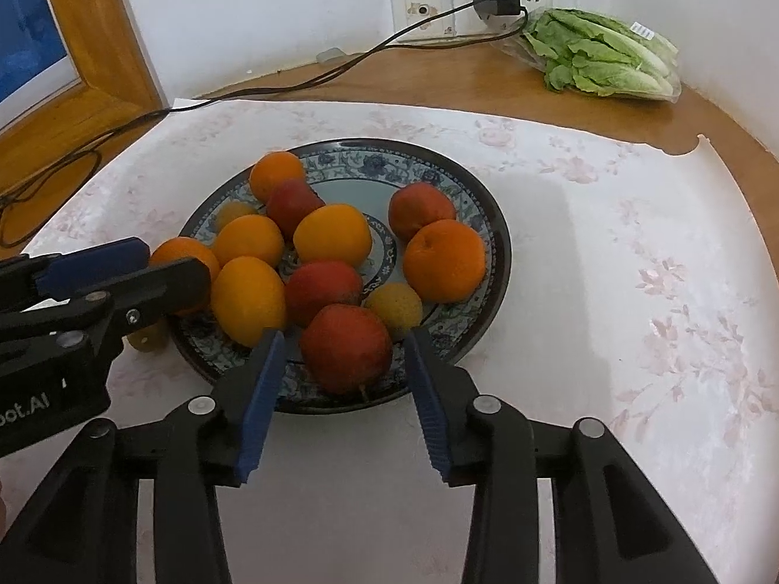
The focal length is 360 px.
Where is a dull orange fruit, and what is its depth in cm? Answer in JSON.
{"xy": [445, 258], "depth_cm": 13.7}
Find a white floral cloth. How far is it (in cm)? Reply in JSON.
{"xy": [641, 314], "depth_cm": 13.2}
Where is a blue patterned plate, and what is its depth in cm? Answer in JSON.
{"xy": [361, 173], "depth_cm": 22.8}
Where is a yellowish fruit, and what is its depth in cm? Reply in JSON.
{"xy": [246, 301], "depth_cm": 13.7}
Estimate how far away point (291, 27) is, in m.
0.407
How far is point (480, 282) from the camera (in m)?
0.152
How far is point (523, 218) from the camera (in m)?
0.190
